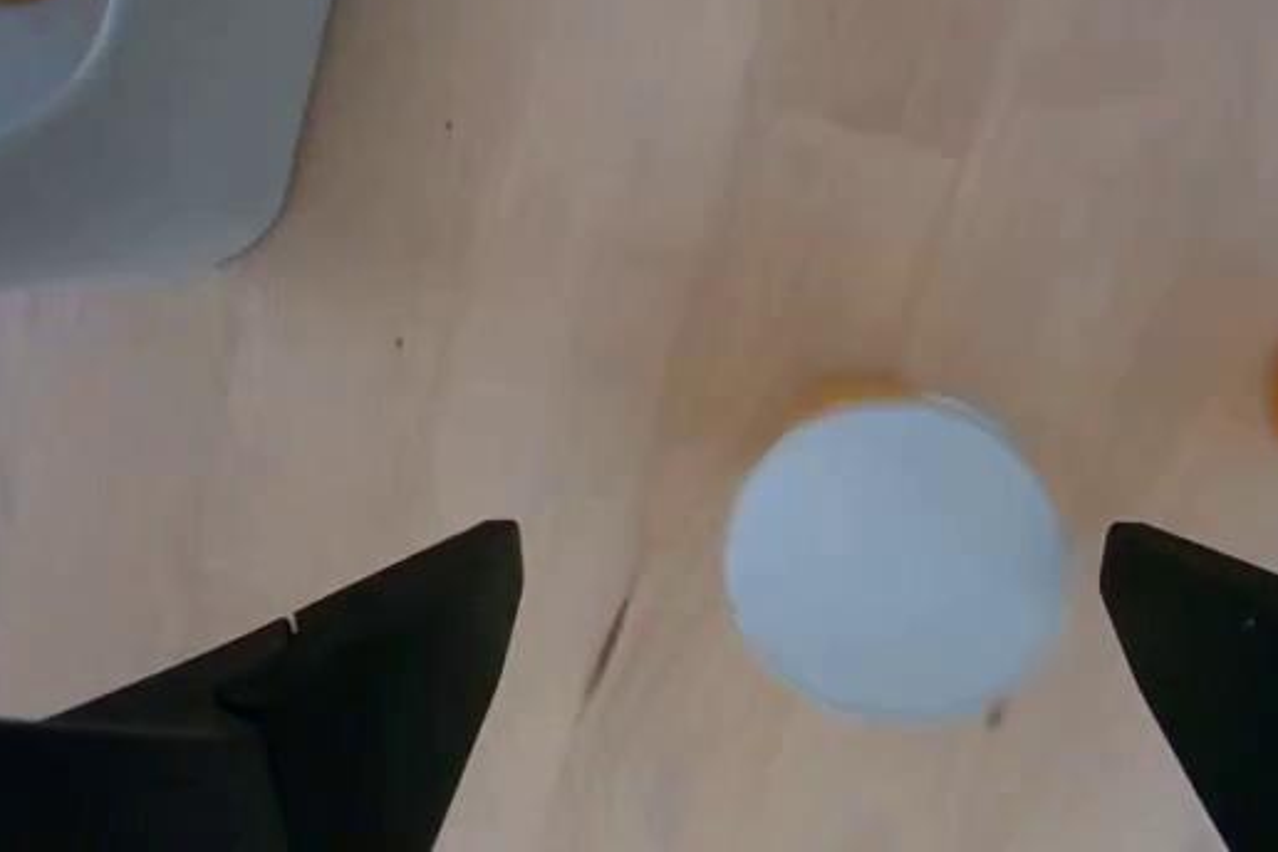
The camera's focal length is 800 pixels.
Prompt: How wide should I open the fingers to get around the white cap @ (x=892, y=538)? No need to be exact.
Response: Approx. 5 centimeters

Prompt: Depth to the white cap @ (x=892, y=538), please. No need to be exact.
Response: Approx. 12 centimeters

